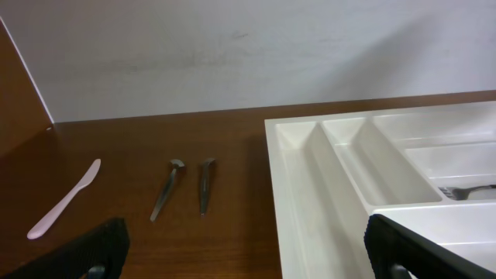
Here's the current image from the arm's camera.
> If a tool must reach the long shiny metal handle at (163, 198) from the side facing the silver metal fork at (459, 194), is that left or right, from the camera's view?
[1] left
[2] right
[2] right
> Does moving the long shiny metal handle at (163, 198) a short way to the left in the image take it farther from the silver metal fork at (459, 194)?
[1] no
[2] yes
[2] yes
